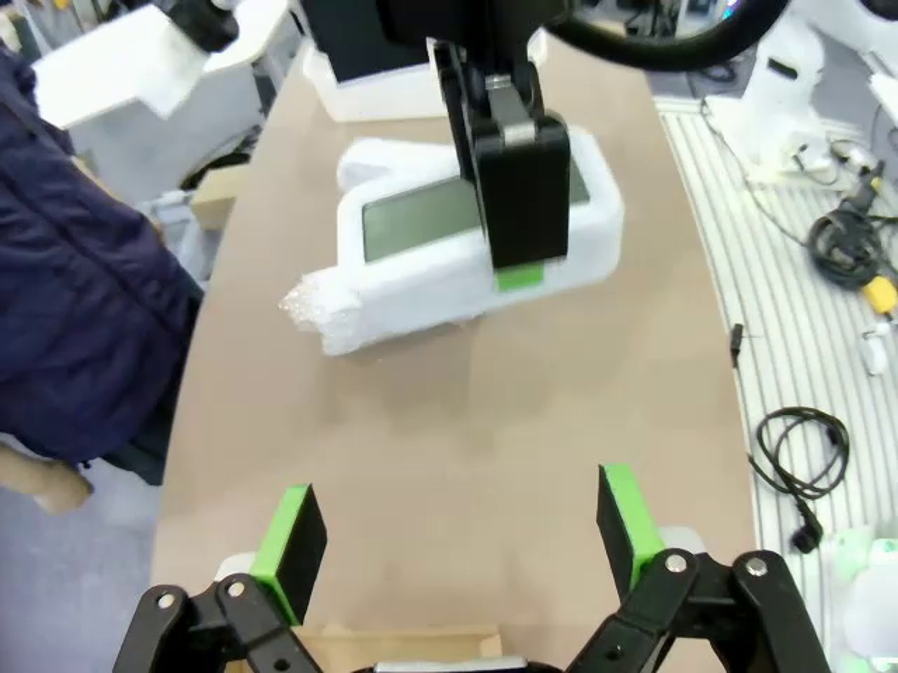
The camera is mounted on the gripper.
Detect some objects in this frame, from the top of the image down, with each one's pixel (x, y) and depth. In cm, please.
- black power cable: [726, 73]; 206.0 cm
- cardboard box: [213, 199]; 156.2 cm
- black power cable: [845, 247]; 64.8 cm
- yellow connector: [880, 292]; 61.1 cm
- black power cable: [808, 536]; 47.7 cm
- cardboard box: [334, 649]; 39.0 cm

